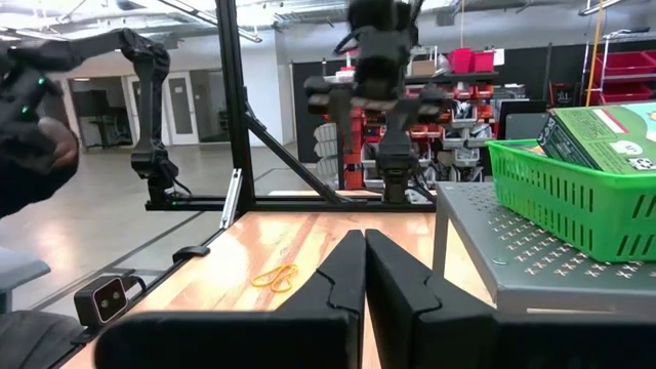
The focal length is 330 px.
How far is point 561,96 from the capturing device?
3539mm

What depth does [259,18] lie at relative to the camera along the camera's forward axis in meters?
4.592

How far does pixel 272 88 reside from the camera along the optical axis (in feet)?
15.724

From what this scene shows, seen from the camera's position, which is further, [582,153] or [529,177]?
[529,177]

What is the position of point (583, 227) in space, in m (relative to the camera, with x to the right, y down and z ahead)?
(0.152, 0.024, 0.197)

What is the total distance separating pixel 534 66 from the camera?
352.6 centimetres

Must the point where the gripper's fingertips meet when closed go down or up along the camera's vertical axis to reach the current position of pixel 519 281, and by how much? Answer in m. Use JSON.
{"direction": "down", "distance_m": 0.034}

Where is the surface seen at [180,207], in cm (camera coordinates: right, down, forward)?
(-37.8, 5.3, 83.8)

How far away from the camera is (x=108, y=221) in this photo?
3.243 m

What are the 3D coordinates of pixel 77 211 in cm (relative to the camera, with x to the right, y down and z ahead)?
(-278.0, 27.5, 361.1)

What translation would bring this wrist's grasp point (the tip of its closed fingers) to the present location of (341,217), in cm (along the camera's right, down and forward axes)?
(1.6, 5.1, 62.8)

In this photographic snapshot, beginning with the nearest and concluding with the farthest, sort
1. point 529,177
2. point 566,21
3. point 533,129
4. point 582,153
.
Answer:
point 582,153 → point 529,177 → point 533,129 → point 566,21

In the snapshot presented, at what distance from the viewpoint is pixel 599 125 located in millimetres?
202

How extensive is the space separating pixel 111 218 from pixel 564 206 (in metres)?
3.939

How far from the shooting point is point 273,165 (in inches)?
187.28

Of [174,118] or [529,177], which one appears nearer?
[529,177]

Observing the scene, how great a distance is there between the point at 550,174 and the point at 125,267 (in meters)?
2.727

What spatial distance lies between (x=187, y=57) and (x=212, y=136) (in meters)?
1.140

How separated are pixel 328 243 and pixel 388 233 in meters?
0.122

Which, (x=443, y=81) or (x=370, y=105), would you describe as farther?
(x=443, y=81)

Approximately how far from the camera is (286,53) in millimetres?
4615

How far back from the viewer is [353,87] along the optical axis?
43.4 cm

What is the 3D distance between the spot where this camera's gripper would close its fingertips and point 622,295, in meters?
0.155

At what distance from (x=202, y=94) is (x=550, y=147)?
16.633 feet

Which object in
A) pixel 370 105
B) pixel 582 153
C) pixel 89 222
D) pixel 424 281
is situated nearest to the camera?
pixel 424 281

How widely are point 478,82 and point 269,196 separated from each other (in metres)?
1.765

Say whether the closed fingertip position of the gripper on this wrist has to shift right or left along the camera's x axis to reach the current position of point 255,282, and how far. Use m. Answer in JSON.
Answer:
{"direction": "left", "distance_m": 0.120}
